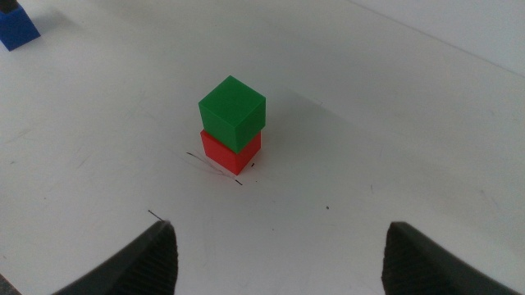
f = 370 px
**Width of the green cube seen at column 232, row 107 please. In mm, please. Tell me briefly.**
Around 67 millimeters across.

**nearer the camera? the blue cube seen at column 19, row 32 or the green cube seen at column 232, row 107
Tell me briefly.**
The green cube is closer.

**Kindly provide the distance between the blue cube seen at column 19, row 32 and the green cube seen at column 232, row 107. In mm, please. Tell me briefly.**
412 millimeters

